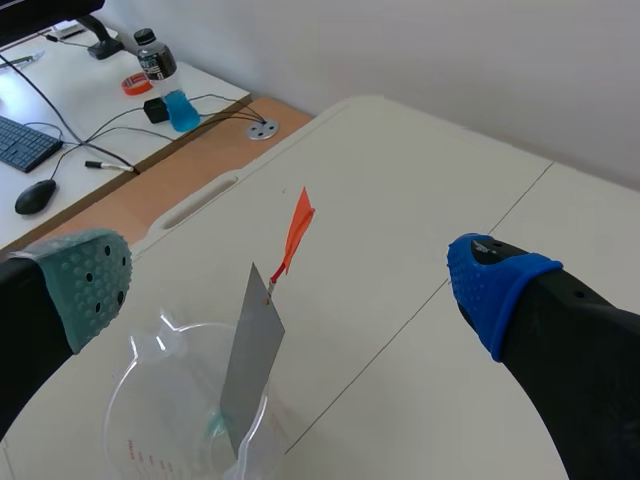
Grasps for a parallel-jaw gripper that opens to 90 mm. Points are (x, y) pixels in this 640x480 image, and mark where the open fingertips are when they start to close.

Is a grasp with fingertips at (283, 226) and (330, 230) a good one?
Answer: Yes

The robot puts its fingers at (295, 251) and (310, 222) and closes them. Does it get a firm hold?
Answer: No

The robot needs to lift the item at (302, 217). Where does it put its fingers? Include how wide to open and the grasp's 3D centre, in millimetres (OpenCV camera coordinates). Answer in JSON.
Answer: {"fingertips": [[284, 238], [318, 242]], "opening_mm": 36, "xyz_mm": [-23, 3, 377]}

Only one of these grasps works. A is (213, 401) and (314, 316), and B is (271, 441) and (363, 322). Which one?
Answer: A

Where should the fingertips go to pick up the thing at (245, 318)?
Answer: [[195, 374], [300, 284]]

